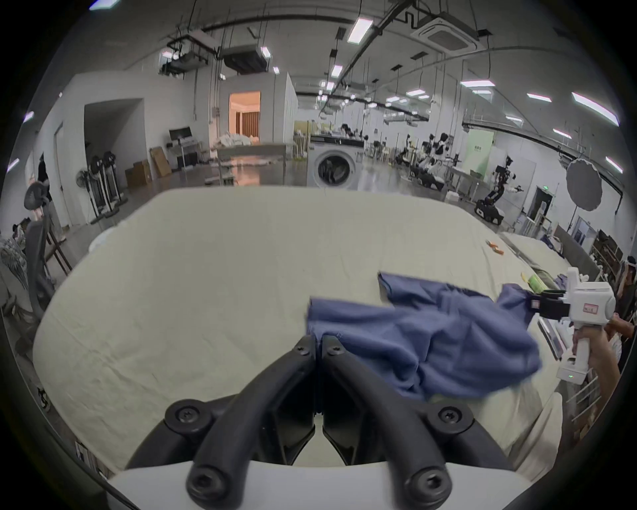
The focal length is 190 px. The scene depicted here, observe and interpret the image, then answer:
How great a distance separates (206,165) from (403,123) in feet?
24.454

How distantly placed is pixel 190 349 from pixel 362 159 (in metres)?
2.085

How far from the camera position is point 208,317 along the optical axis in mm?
291

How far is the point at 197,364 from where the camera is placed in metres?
0.218

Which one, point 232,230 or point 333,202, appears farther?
point 333,202

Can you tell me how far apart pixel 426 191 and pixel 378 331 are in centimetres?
460.1

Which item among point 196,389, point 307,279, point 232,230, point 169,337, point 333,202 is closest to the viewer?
point 196,389

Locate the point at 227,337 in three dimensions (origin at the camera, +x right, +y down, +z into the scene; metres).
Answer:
(-0.151, 0.135, 0.269)

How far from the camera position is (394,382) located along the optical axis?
0.544 ft

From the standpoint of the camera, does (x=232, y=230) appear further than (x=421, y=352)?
Yes

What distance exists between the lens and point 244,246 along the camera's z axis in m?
0.475

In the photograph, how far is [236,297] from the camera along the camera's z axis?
0.338m

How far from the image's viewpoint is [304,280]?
15.75 inches

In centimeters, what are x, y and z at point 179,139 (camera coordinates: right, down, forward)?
(-396.5, -327.8, 368.7)

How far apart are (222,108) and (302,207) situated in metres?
6.981

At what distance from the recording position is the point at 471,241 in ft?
2.116

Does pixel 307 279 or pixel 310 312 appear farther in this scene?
pixel 307 279

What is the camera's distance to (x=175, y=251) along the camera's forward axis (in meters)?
0.425

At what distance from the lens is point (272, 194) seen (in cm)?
82.0

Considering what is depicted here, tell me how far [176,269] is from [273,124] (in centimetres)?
669.1

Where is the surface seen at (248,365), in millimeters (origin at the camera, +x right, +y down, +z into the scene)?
(-105, 165, 238)

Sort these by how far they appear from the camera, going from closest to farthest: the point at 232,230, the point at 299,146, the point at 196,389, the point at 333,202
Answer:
1. the point at 196,389
2. the point at 232,230
3. the point at 333,202
4. the point at 299,146

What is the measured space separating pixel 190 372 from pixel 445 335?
1.394 feet
